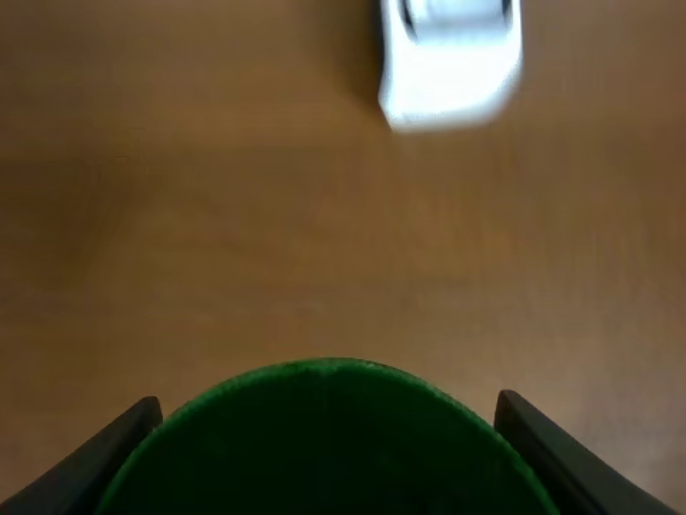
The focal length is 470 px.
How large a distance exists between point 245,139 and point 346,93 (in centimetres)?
8.7

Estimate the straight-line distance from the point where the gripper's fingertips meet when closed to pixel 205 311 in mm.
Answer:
241

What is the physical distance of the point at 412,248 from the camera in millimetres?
343

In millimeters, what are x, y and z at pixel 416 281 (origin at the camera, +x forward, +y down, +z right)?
(338, 17, 53)

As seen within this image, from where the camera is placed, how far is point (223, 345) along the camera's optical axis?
1.031 feet

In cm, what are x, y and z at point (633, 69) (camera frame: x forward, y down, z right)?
(39.6, -16.0, 24.7)

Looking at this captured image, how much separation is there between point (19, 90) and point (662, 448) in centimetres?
53.5

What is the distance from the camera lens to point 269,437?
0.235 feet

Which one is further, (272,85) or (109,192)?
(272,85)

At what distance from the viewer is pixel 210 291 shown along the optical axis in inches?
12.65

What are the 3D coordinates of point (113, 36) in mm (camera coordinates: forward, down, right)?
(353, -171, -178)

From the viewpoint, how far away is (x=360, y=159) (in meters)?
0.35

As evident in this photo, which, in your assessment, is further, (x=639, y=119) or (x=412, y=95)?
(x=639, y=119)

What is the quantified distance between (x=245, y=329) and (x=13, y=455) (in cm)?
16.3

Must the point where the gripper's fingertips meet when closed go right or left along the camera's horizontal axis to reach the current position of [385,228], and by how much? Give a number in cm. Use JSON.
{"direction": "right", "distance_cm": 3.4}

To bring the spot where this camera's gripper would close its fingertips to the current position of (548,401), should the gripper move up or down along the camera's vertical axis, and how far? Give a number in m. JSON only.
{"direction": "down", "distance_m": 0.068}

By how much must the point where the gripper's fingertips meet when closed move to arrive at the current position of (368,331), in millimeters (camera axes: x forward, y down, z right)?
(231, 18, 20)

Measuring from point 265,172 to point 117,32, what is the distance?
16.2 centimetres

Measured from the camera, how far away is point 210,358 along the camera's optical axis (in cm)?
31.2

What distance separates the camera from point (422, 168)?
1.172 feet

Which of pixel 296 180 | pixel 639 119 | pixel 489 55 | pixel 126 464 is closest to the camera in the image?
pixel 126 464

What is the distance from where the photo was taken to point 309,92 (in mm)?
361

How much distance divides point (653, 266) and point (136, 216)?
391mm

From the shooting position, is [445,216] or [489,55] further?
[445,216]

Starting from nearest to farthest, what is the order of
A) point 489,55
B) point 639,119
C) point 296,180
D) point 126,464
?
point 126,464 → point 489,55 → point 296,180 → point 639,119

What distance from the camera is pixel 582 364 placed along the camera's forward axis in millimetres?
338

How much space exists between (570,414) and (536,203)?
6.14 inches
